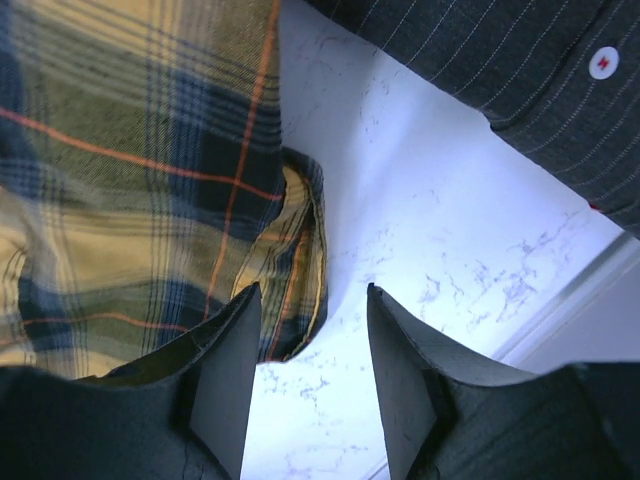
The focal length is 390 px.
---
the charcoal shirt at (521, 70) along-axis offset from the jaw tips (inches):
2.7
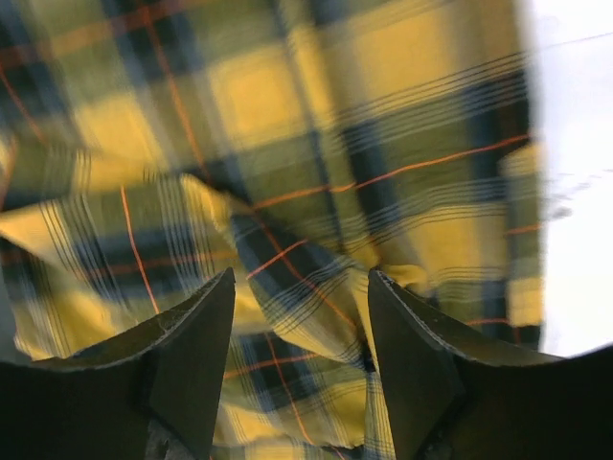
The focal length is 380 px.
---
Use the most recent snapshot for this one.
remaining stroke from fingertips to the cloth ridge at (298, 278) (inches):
2.1
